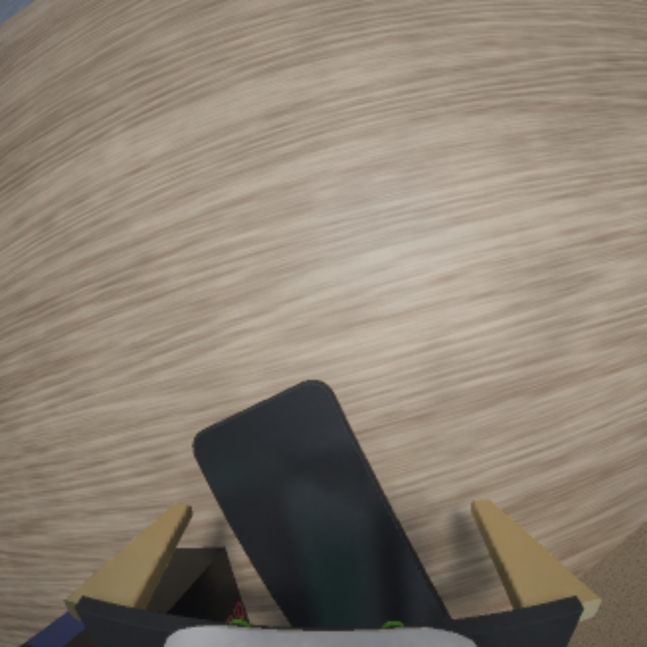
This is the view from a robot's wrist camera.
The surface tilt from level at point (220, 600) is 90 deg.
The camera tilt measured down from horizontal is 80 deg.
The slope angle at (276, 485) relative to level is 0 deg.
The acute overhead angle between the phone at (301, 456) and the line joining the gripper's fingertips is 66 deg.
